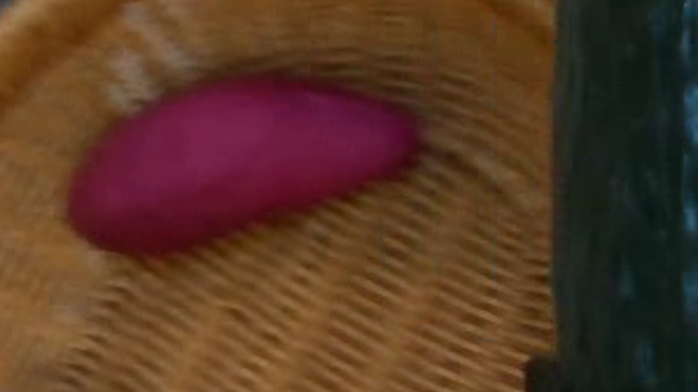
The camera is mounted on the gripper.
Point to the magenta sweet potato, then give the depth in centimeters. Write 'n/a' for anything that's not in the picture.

(x=239, y=164), 41 centimeters

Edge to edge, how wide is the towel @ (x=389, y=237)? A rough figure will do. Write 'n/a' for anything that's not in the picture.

n/a

